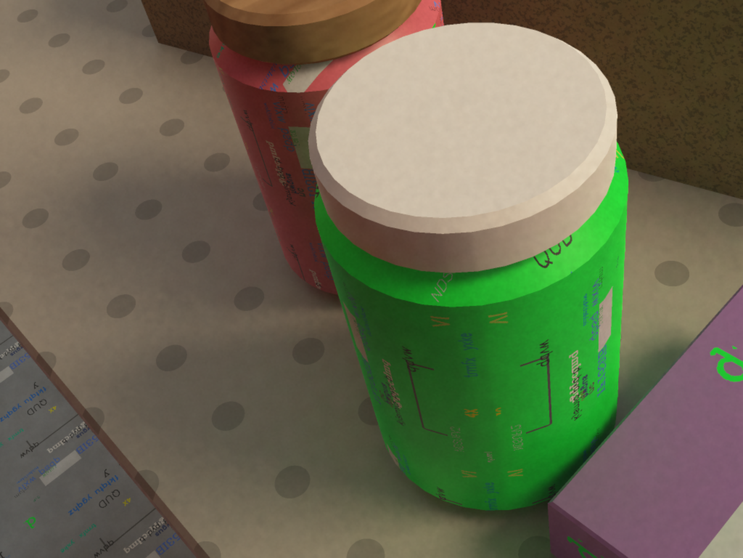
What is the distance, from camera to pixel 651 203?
31.5 cm

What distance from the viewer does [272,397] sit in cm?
29.1

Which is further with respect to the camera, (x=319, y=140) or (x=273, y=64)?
(x=273, y=64)

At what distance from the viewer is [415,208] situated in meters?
0.17

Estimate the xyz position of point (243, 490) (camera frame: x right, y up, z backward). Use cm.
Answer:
(-3.6, -6.0, -27.2)

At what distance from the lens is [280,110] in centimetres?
24.7

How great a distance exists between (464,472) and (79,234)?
0.18 metres

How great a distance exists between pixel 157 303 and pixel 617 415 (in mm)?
154

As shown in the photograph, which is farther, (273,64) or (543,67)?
(273,64)

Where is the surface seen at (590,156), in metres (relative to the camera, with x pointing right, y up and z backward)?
(0.040, 0.022, -0.176)

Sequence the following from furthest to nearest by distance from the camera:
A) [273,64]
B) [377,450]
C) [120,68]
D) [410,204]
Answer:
1. [120,68]
2. [377,450]
3. [273,64]
4. [410,204]

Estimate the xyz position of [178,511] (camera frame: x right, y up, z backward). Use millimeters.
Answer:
(-55, -66, -271)

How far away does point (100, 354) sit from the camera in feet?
1.03

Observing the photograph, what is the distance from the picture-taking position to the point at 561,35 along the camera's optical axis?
0.982 feet

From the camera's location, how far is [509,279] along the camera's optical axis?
0.18 m

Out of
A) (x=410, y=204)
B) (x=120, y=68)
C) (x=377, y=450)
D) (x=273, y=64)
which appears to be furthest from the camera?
(x=120, y=68)

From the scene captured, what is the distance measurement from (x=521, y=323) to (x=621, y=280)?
3.5 centimetres

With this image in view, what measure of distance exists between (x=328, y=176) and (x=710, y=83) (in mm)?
151

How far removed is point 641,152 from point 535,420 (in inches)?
5.29

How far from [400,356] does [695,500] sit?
0.08m

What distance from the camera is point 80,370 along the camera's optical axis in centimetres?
31.0

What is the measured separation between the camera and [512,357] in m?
0.20
